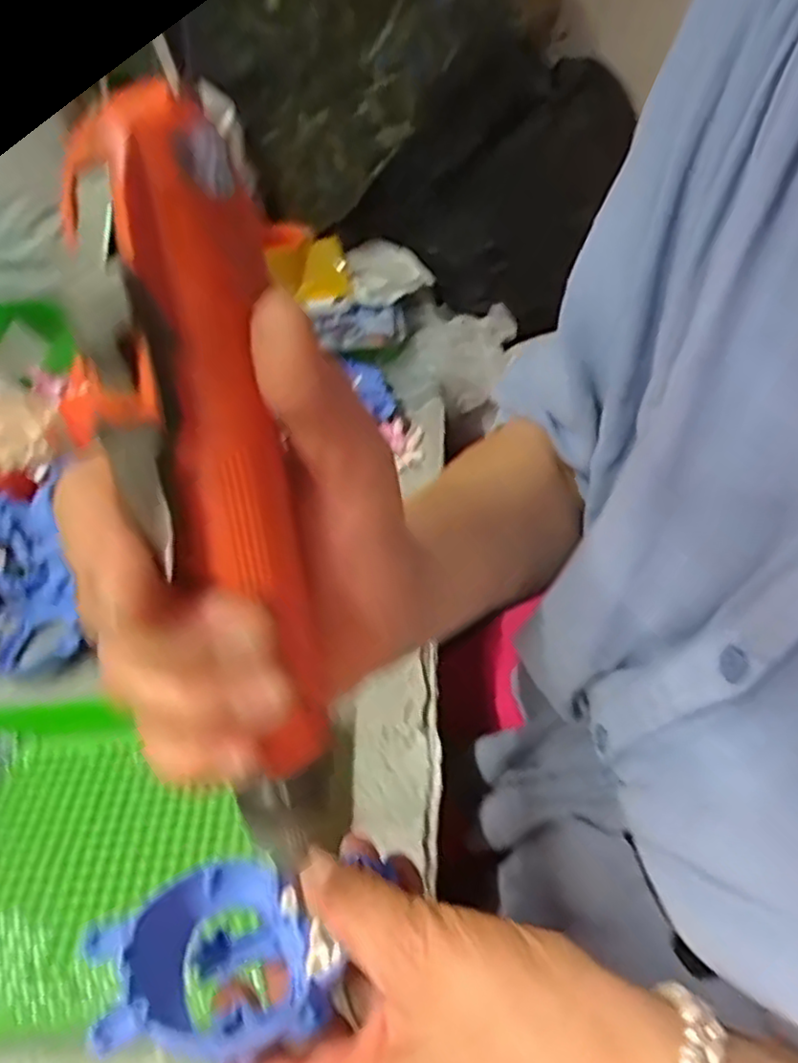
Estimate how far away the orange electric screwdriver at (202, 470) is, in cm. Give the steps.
Edge pixels: (121, 89), (347, 832)
Actual size across the line of sight ≈ 19.6 cm
Apparent size = sqrt((347 - 121)^2 + (832 - 89)^2) = 777 px
Focal length ≈ 710 px
Distance = focal length * actual size / apparent size = 710 * 19.6 / 777 = 17.9 cm
